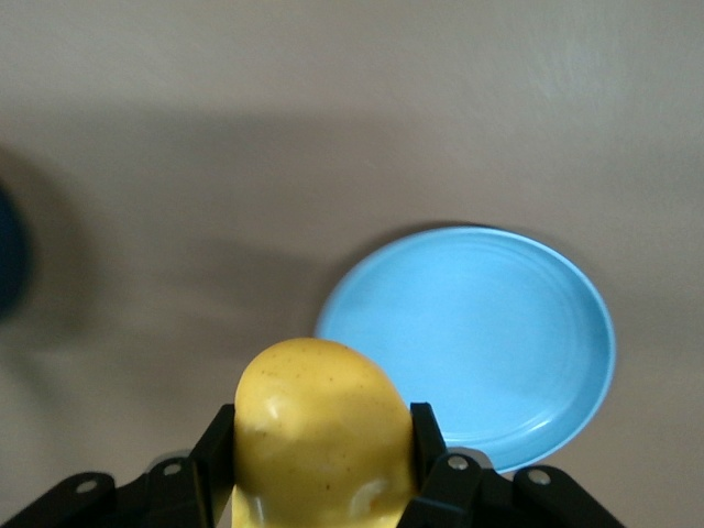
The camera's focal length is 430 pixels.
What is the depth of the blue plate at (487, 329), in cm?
29.7
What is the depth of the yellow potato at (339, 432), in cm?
13.9
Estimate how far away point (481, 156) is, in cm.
26.3
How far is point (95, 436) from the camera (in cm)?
38.0
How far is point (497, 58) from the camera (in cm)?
24.3
